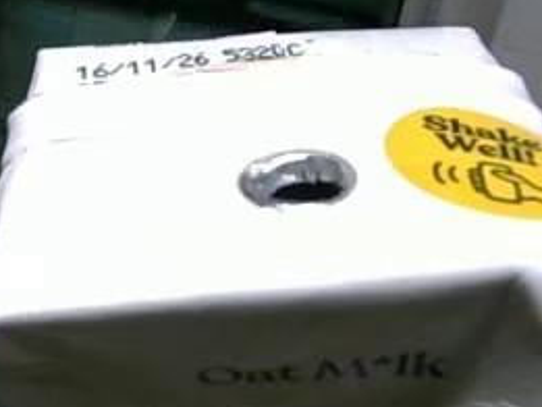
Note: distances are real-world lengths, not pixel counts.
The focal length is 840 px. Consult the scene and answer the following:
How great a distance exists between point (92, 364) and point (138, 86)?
1.08 inches

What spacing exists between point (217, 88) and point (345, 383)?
0.03 meters

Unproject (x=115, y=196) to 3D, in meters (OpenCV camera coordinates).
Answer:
(-0.012, -0.001, 0.061)

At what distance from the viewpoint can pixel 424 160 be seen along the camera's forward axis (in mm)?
64

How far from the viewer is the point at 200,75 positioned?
7.4 centimetres

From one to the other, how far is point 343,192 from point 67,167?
2.1 cm

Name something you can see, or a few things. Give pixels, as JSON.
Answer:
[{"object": "oat milk carton", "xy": [300, 304]}]

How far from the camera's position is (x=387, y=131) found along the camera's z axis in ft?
0.22

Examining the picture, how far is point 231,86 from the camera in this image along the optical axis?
73mm

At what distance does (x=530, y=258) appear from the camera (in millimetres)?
57

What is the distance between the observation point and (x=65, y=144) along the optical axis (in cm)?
6.7

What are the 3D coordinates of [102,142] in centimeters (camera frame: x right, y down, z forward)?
(-1.4, -0.5, 6.7)

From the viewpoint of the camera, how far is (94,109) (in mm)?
71

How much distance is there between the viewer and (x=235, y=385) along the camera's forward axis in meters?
0.06
